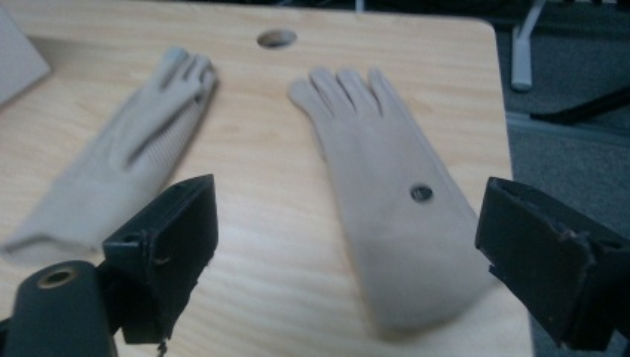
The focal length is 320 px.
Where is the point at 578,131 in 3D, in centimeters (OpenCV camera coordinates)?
(90.2, -15.9, 109.3)

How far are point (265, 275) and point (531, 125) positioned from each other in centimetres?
124.5

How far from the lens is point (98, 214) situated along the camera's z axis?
234 mm

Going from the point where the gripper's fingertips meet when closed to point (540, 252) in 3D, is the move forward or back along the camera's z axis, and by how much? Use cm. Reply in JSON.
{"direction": "back", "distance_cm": 4.2}

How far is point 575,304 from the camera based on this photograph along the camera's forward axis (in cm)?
6.3

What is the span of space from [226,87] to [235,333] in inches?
9.62

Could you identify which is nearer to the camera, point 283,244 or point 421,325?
point 421,325

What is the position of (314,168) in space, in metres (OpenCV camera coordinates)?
(0.000, -0.007, 0.254)

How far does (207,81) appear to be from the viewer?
32.3 centimetres

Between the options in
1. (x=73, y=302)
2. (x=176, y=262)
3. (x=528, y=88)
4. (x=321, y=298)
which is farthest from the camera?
(x=528, y=88)

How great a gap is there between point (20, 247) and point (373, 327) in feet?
0.806

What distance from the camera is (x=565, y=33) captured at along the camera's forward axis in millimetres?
1520

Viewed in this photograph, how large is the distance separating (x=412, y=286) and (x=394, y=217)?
4.4cm

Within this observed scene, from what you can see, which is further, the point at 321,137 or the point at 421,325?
the point at 321,137

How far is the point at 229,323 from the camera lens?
18.2cm

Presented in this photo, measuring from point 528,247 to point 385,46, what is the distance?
0.338 m

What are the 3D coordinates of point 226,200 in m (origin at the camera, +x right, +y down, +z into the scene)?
(-0.065, 0.016, 0.240)

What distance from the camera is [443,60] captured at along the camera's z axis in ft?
1.121

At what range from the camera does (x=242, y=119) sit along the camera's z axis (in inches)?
11.76

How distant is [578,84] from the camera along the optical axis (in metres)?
1.271

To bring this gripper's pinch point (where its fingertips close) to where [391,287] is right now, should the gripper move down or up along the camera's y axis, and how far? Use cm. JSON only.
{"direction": "down", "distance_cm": 5.4}

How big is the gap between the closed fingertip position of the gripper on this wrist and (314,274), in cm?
10.0

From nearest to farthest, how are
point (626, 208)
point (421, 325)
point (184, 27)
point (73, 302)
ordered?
1. point (73, 302)
2. point (421, 325)
3. point (184, 27)
4. point (626, 208)

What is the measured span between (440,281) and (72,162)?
11.94 inches

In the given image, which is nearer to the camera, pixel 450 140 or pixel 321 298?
pixel 321 298

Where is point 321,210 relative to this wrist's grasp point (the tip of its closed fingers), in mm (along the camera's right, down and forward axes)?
(-4, 16, 115)

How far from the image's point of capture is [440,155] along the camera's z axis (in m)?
0.255
